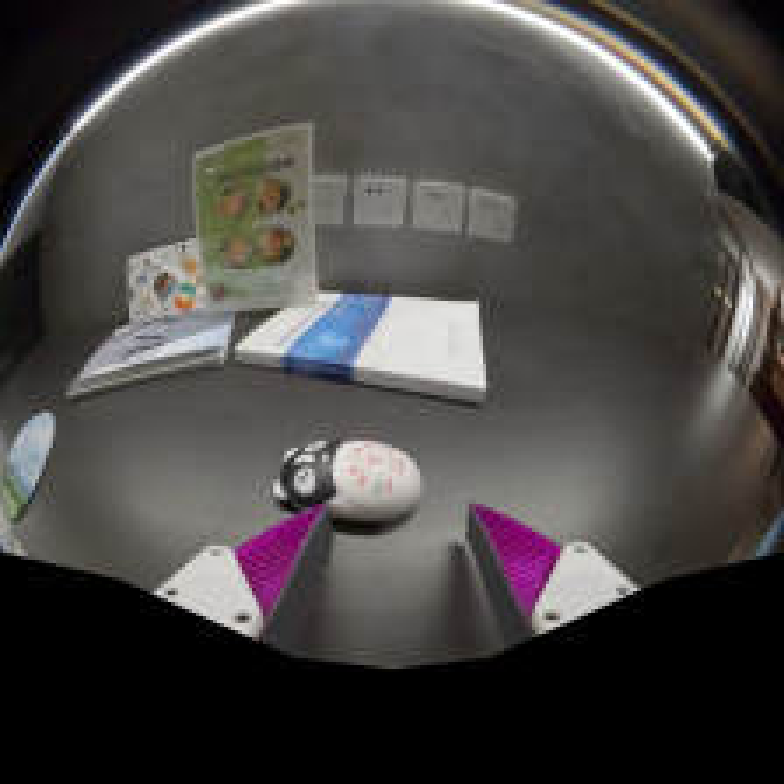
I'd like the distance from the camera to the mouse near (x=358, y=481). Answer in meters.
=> It's 0.172 metres away.
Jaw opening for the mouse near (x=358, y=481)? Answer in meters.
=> That'd be about 0.045 metres.
